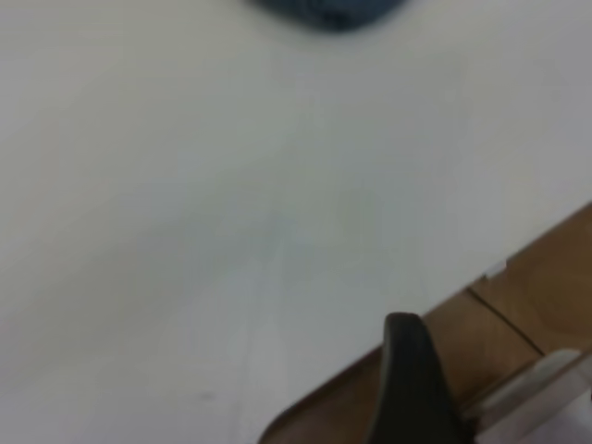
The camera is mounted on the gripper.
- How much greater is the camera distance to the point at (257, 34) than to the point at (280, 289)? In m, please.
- about 0.063 m
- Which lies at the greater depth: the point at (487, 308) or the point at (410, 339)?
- the point at (487, 308)
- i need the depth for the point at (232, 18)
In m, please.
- about 0.476 m
